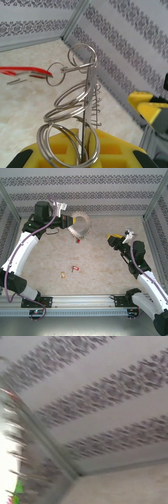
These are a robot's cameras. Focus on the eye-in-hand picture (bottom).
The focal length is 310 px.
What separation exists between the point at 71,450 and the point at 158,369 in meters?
0.46

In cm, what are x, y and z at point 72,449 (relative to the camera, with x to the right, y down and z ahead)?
(-3.3, 9.2, 97.0)

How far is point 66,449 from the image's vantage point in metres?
0.99

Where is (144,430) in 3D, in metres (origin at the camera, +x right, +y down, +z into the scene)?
(0.149, 0.025, 0.746)

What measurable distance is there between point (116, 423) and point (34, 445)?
0.31 metres

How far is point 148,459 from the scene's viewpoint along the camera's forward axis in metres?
0.80

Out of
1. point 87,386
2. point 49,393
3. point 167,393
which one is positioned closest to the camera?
point 167,393

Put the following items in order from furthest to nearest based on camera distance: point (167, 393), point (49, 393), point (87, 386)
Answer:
point (49, 393) > point (87, 386) > point (167, 393)

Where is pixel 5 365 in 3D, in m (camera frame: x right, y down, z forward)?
(-0.208, -0.143, 0.899)

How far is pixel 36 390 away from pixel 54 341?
0.18 metres

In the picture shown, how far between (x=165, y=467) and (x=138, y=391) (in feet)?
0.61

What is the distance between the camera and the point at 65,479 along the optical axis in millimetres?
1013

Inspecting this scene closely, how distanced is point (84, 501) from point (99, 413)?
0.786 ft

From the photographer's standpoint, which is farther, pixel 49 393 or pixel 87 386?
pixel 49 393

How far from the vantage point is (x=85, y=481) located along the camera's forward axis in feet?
3.01

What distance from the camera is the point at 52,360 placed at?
2.562 feet

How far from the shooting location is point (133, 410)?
72.7cm

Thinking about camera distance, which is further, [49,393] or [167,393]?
[49,393]

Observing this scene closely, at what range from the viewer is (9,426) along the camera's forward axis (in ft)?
0.68

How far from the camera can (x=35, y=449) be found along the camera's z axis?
0.98 metres

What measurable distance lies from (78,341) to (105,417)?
20.2 cm

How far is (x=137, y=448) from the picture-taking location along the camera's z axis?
0.80 metres

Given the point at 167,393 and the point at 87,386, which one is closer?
the point at 167,393
